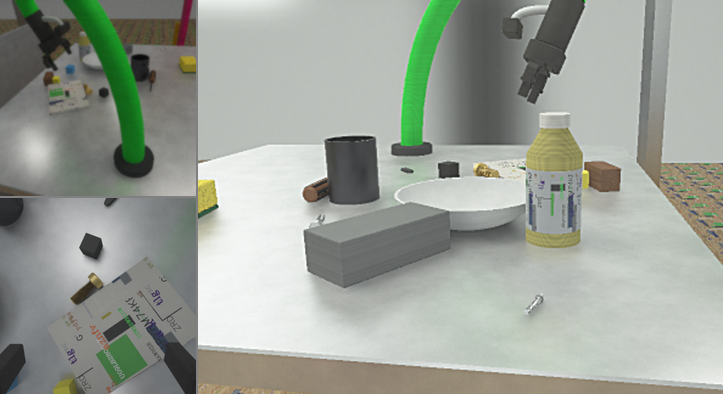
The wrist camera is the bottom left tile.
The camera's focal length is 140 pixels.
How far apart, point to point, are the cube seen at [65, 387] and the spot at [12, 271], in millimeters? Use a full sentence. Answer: The estimated distance from the spot at [12, 271] to the cube seen at [65, 387] is 205 mm.
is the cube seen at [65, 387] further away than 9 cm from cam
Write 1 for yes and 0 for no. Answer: 1
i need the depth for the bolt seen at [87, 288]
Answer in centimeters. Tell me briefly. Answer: The depth of the bolt seen at [87, 288] is 20.9 cm.
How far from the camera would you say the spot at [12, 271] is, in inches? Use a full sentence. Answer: Measured from the camera, the spot at [12, 271] is 9.9 in away.
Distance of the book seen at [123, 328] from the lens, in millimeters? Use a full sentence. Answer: The range from the camera to the book seen at [123, 328] is 206 mm.
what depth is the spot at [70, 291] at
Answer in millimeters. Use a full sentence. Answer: The z-distance from the camera to the spot at [70, 291] is 234 mm.
